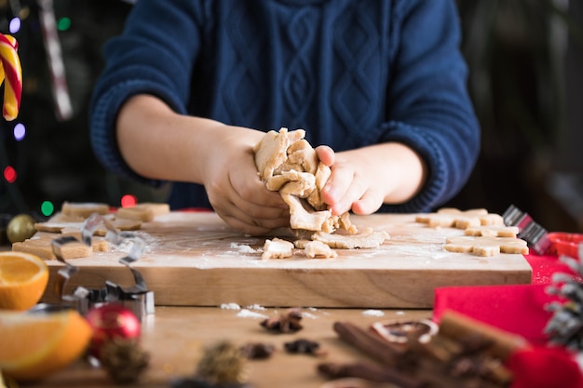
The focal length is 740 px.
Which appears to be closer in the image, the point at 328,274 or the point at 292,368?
the point at 292,368

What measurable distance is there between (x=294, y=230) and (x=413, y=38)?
29.0 inches

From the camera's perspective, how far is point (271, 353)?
696 millimetres

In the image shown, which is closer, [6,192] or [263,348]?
[263,348]

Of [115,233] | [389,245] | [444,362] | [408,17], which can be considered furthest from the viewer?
[408,17]

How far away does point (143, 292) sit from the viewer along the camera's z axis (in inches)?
33.4

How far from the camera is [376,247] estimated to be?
3.44 feet

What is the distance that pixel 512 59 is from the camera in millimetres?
3129

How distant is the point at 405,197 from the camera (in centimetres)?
147

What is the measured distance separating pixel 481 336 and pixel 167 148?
2.70 ft

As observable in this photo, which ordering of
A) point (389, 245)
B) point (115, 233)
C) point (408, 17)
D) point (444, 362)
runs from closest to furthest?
point (444, 362) < point (115, 233) < point (389, 245) < point (408, 17)

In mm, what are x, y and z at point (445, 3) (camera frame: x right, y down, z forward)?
(361, -447, 1723)

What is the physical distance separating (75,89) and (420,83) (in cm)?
143

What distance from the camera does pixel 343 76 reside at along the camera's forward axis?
1655 mm

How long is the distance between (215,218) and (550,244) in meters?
0.57

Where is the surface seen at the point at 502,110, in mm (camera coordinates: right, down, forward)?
(858, -341, 2992)

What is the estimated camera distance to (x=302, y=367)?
0.68 meters

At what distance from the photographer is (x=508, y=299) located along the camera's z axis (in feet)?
2.72

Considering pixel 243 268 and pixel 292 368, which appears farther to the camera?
pixel 243 268

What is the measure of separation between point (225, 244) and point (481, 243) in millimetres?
369

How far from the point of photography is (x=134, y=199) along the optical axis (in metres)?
2.45

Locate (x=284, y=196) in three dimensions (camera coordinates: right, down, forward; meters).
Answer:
(-0.01, 0.00, 1.04)

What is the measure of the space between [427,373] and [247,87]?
112cm
